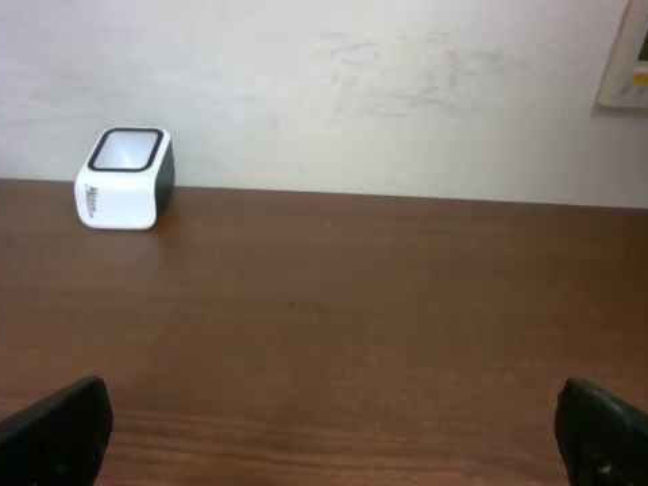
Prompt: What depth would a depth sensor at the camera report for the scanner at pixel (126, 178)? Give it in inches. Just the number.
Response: 19.5

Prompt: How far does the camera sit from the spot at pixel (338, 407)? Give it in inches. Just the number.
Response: 12.0

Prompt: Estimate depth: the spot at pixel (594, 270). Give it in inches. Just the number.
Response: 18.9

